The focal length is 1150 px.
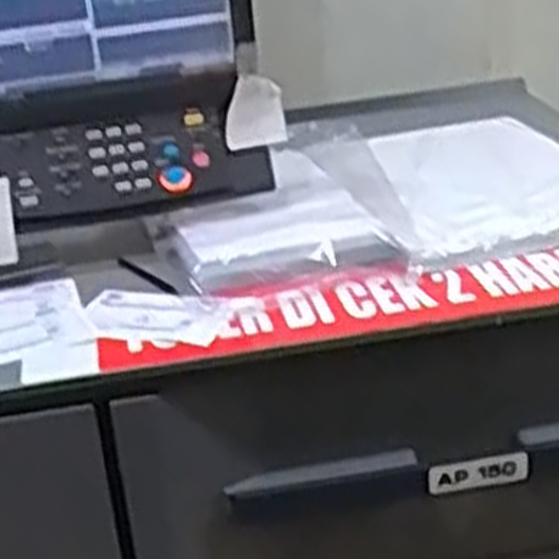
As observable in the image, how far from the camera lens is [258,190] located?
133.5 cm

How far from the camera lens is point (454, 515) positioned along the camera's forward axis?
1231 mm

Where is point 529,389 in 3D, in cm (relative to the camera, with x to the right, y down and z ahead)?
(25.8, 11.4, 119.0)

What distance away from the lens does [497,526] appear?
49.25 inches

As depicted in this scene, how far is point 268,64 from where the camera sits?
2.052 m

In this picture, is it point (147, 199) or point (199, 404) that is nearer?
point (199, 404)

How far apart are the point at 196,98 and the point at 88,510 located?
473mm

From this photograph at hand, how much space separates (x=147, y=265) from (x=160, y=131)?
5.93 inches

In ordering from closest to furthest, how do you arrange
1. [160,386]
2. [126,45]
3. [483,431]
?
1. [160,386]
2. [483,431]
3. [126,45]

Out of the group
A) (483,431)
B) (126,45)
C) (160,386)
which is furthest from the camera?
(126,45)

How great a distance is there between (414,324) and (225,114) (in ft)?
1.141

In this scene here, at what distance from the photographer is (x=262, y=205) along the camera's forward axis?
1.323m

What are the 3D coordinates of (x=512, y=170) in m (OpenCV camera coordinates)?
(0.281, -0.130, 1.414)

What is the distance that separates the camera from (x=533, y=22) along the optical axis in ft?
7.350

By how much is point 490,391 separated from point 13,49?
62.4 centimetres

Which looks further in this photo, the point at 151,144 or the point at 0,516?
the point at 151,144

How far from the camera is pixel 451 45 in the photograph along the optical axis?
223.6 cm

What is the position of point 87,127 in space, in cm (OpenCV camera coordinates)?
(-21.3, -16.7, 128.7)

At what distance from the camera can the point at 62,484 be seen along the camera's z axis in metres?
1.110

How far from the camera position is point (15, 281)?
1286mm

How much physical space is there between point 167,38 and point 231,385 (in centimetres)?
42.7

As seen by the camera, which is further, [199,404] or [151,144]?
[151,144]

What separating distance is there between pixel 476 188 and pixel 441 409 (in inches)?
12.83
